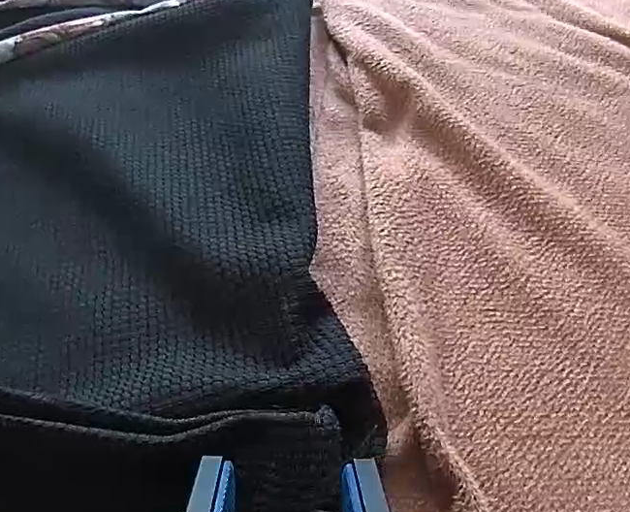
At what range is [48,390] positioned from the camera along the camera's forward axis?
5.89 inches

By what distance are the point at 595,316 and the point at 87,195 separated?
0.535 ft

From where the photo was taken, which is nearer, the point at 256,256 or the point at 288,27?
the point at 256,256

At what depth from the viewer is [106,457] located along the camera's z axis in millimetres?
127

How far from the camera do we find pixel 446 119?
0.207 metres

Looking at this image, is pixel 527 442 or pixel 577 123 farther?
pixel 577 123

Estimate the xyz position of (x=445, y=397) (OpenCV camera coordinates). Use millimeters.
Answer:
(34, 36, 151)

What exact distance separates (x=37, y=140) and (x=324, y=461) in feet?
0.522

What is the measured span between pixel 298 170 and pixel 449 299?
6.1cm

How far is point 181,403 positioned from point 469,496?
2.81 inches

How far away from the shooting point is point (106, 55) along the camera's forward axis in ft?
0.751

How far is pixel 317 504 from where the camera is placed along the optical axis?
4.78 inches

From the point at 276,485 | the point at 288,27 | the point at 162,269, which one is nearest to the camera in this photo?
the point at 276,485

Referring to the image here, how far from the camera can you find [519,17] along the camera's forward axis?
263 mm

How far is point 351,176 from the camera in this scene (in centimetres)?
20.1

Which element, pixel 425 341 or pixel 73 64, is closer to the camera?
pixel 425 341

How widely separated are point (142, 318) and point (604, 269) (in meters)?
0.138

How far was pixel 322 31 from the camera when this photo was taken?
25.4 centimetres

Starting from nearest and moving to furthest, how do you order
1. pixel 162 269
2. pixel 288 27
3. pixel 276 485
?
pixel 276 485 < pixel 162 269 < pixel 288 27

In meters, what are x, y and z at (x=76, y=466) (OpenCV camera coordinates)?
(-0.055, 0.048, 0.127)

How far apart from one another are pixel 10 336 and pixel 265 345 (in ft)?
0.261

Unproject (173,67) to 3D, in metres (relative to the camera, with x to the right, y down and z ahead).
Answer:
(-0.053, -0.074, 0.223)

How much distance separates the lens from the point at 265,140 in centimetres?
19.6
